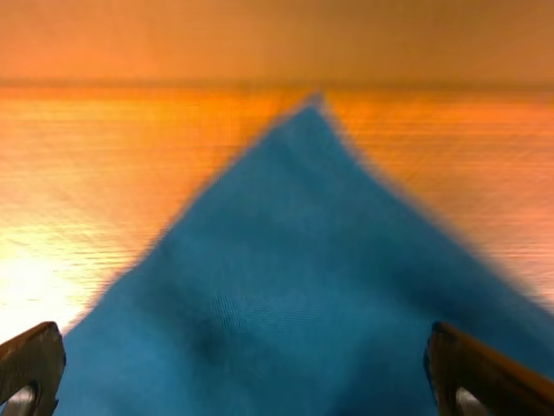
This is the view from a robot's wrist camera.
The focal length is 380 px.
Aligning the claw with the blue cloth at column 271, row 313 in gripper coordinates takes 1 centimeter to the right and 5 centimeters down.
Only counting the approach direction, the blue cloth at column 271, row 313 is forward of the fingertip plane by 6 centimeters.
